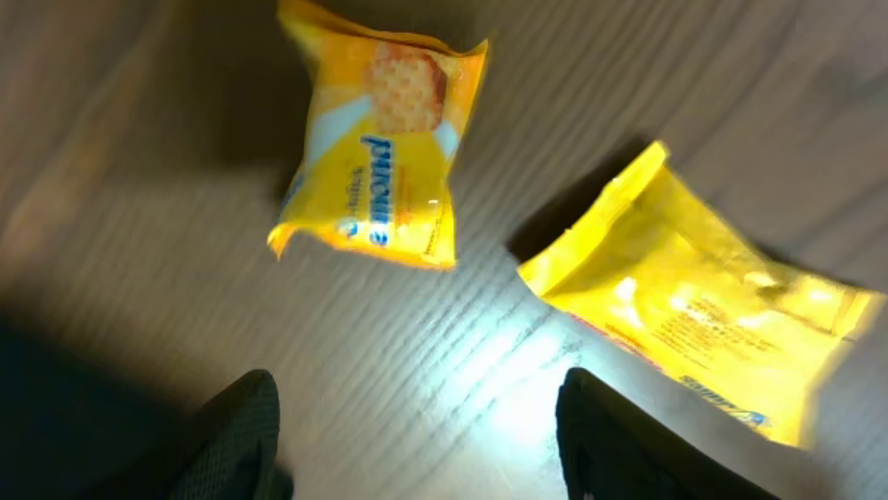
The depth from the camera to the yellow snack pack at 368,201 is 5.7 in.
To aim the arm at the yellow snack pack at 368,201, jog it 0.5 in to the left and 0.7 in up.
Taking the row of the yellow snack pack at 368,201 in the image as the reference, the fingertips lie below it.
